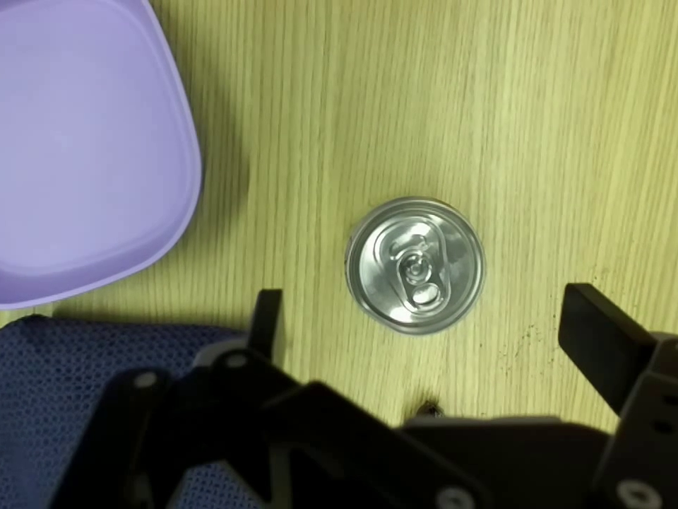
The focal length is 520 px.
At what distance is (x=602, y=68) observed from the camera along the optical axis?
0.952 feet

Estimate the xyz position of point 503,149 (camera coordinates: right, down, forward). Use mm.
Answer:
(93, -60, 296)

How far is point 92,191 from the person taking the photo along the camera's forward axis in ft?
1.004

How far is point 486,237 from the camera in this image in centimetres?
30.2

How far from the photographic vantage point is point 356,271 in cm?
30.2

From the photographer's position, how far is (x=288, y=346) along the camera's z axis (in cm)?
31.3

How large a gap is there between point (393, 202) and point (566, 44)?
0.128 m

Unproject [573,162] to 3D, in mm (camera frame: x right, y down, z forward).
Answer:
(132, -52, 296)

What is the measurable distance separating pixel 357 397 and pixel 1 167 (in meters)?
0.255

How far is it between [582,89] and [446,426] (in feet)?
0.842

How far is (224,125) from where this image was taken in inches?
11.85

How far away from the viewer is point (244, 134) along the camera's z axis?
300mm

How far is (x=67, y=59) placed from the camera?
0.979 ft

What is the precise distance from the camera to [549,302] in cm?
30.5

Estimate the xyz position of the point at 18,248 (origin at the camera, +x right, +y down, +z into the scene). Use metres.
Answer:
(-0.195, -0.004, 0.311)

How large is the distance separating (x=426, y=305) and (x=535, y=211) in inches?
3.25

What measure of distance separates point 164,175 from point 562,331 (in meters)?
0.233

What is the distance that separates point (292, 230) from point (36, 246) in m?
0.157
